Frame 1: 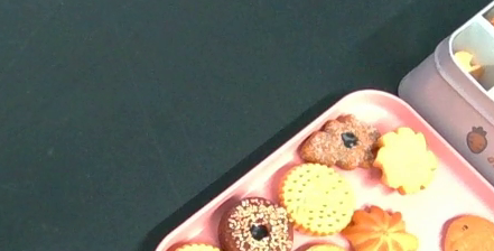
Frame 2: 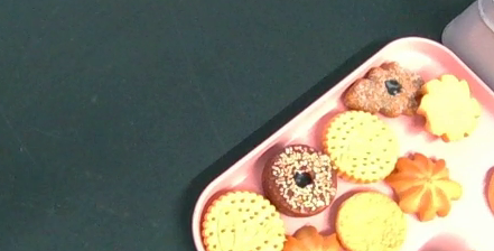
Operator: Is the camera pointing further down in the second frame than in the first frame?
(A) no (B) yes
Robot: B
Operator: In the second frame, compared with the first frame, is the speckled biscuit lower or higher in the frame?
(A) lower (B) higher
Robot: B
